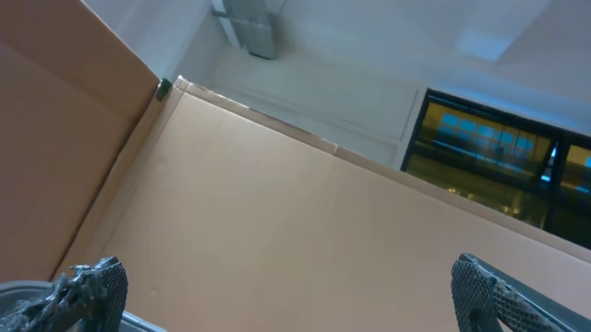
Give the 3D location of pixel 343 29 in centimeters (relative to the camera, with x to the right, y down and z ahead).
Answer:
(37.8, -112.0, 242.7)

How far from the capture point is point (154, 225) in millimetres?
803

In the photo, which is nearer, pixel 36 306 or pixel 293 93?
pixel 36 306

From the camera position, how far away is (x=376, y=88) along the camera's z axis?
2.771m

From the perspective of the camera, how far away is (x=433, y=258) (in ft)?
2.537

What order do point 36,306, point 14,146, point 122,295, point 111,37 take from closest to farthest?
point 36,306, point 122,295, point 14,146, point 111,37

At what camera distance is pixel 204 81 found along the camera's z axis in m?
2.788

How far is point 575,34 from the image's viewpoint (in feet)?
5.788

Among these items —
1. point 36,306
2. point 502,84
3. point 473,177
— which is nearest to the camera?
point 36,306

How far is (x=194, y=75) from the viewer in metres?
2.625

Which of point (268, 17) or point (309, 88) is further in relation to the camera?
point (309, 88)

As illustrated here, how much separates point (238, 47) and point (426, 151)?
6.617 feet

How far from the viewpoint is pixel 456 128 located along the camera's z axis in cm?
258.6

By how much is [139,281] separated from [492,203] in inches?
103.20

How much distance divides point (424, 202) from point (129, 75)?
2.675 feet

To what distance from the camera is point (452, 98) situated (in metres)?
2.620

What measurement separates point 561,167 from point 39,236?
3.179 meters

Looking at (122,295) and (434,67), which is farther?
(434,67)

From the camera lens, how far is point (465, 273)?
89 mm

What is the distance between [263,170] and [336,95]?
2111 millimetres

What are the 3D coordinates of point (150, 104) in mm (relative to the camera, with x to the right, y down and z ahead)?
(-395, -168, 806)

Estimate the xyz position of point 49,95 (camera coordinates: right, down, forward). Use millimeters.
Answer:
(-463, -134, 555)

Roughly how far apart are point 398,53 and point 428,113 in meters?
0.605
